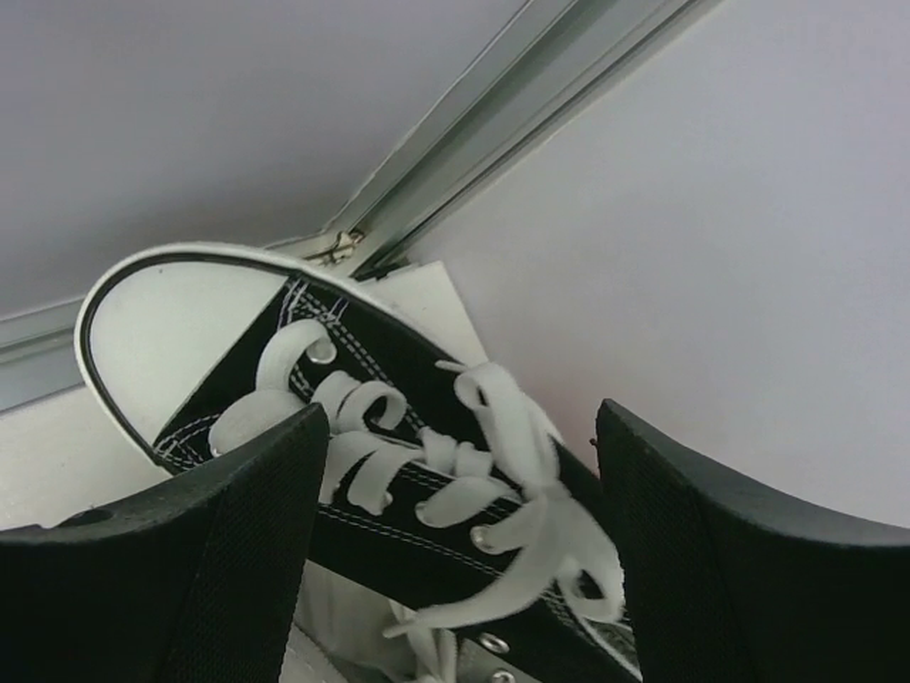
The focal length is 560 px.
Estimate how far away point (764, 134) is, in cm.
17.0
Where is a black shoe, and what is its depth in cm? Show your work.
Location: (242, 335)
Endpoints: (310, 559), (452, 365)
Size in the image = sqrt((452 - 310)**2 + (559 - 365)**2) = 240 px
Real size ~ 7.5 cm
Distance from the camera = focal length * real size / size in the image = 560 * 7.5 / 240 = 17.5 cm
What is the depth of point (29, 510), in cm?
17.4
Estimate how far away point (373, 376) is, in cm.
17.2
